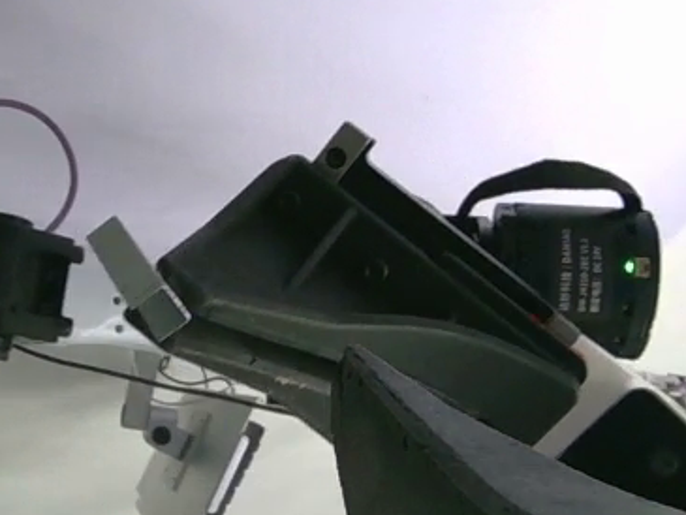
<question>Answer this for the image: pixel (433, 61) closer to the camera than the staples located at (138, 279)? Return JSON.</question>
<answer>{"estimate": false}</answer>
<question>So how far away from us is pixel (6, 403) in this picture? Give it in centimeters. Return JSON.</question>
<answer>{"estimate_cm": 118.9}</answer>
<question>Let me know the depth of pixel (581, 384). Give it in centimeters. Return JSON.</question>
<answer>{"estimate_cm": 23.8}</answer>
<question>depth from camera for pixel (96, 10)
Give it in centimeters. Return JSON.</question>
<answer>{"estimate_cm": 68.1}</answer>
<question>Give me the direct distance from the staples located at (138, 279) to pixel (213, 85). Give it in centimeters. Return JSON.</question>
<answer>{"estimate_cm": 62.5}</answer>
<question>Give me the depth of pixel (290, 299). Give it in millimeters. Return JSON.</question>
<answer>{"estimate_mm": 184}</answer>
